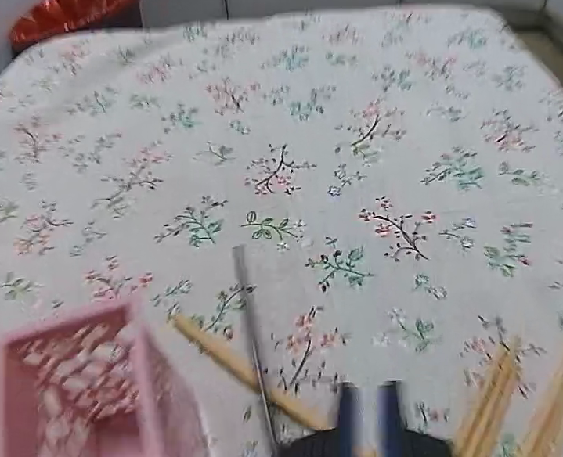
From the look of it, the spot at pixel (384, 2) is 103 centimeters from the camera.
Seen from the camera, the spot at pixel (133, 170) lies at a depth of 39 centimeters.
The range from the camera to the spot at pixel (501, 219) is 32 centimeters.
In this image, the depth of the spot at pixel (308, 275) is roughly 31 centimeters.
The range from the camera to the spot at pixel (268, 245) is 33 centimeters.
The z-distance from the camera to the spot at pixel (295, 220) is 34 centimeters.
